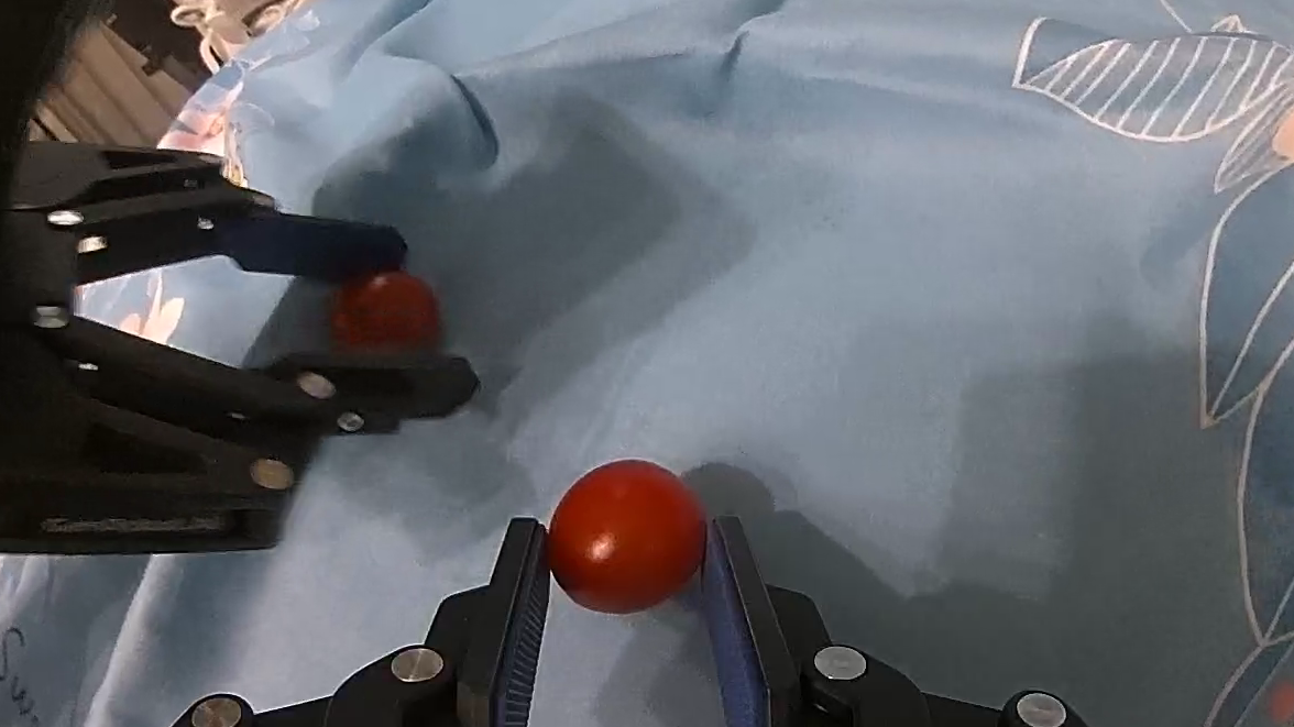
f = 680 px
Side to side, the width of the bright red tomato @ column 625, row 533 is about 28 mm.
